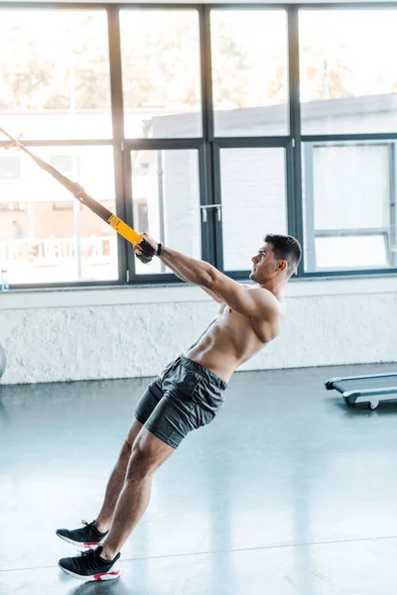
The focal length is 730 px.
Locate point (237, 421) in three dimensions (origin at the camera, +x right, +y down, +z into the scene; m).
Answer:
(0.26, 0.83, 4.85)

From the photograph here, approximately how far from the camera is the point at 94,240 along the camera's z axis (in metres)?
6.70

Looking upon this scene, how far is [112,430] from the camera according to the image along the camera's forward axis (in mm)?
4707

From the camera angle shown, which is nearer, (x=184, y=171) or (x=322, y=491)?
(x=322, y=491)

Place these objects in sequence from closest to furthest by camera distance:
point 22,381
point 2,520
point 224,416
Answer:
1. point 2,520
2. point 224,416
3. point 22,381

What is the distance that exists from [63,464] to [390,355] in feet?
13.0

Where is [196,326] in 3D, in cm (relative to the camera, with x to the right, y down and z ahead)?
(-2, 27, 672)

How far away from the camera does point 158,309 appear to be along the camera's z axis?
21.9 ft

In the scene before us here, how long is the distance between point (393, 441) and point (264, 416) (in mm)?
984

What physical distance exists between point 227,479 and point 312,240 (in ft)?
12.2

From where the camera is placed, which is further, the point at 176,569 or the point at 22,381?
the point at 22,381

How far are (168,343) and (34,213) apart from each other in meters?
1.70

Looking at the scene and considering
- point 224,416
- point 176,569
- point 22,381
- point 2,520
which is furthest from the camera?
point 22,381

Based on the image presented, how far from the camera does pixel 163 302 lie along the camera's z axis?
21.9 ft

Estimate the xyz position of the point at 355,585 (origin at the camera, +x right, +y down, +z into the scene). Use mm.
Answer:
(530, 971, 2459)

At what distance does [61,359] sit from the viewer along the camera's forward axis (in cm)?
654

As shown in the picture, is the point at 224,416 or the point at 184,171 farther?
the point at 184,171

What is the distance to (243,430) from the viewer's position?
15.1 ft

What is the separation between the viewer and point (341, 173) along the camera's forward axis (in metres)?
7.00

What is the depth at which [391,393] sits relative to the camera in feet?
16.8

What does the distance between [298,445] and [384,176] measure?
3.69m

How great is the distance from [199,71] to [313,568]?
5.15m

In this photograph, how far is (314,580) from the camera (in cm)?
251
